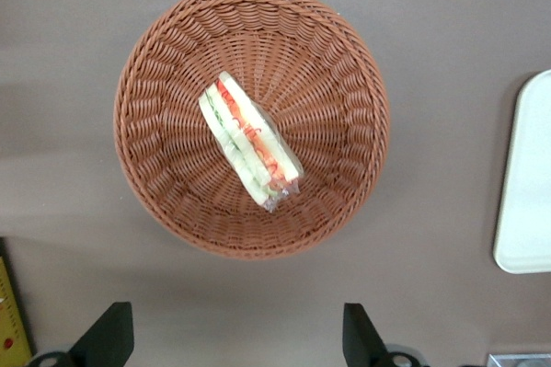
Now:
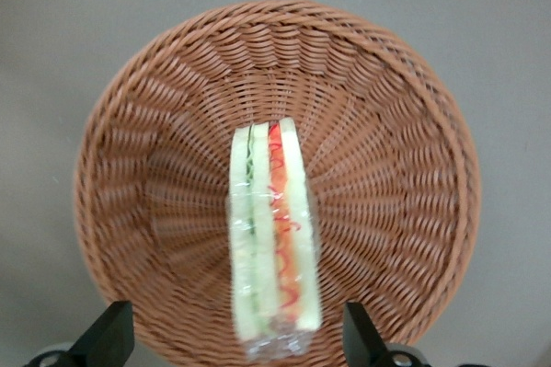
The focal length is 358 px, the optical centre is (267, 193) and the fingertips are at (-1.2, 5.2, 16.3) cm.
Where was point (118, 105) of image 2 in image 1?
[125, 128]
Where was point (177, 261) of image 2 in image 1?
[219, 201]
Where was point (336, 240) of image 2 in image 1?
[302, 144]
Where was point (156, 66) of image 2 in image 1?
[131, 92]
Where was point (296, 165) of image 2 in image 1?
[242, 97]
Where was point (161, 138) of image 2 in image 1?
[162, 133]
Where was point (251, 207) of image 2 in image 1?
[229, 135]
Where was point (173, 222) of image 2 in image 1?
[201, 179]
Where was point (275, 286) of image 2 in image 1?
[263, 167]
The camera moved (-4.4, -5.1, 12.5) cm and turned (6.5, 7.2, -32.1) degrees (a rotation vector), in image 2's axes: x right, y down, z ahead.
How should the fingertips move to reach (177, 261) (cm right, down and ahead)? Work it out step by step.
In image 1: (219, 201)
Lens distortion: small
Corrected for the turn = (219, 201) rotated by (-6.5, -7.2, 32.1) degrees = (166, 200)
Shift in y = 200 − 261 = -61 px
Pixels from centre = 200 − 193 = 7 px
Depth = (focal length × move down − pixels from centre × move ahead) / shift = (358 × (-5.1) − 7 × 12.5) / (-61) = (-1825.8 − 87.5) / (-61) = -1913.3 / (-61) = 31.4 cm
Right of the camera = (x − centre x) × depth / focal length = (177 − 267) × 31.4 / 358 = -7.9 cm
Down from the camera = (y − centre y) × depth / focal length = (261 − 193) × 31.4 / 358 = 6.0 cm
Offset = (right, down, depth) − fingertips = (-7.9, 6.0, 31.4) − (-1.2, 5.2, 16.3) = (-6.7, 0.8, 15.1) cm
Would closing now pinch that exact spot? no
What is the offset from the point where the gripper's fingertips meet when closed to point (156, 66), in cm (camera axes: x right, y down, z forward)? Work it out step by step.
In image 1: (131, 92)
Lens distortion: small
Corrected for the turn = (131, 92) rotated by (-6.5, -7.2, 32.1) degrees = (151, 60)
Shift in y = 60 − 66 = -6 px, too small to triangulate
Estimated depth ≈ 24.1 cm
Right of the camera = (x − centre x) × depth / focal length = (156 − 267) × 24.1 / 358 = -7.5 cm
Down from the camera = (y − centre y) × depth / focal length = (66 − 193) × 24.1 / 358 = -8.5 cm
Offset = (right, down, depth) − fingertips = (-7.5, -8.5, 24.1) − (-1.2, 5.2, 16.3) = (-6.3, -13.7, 7.8) cm
Would closing now pinch that exact spot? no
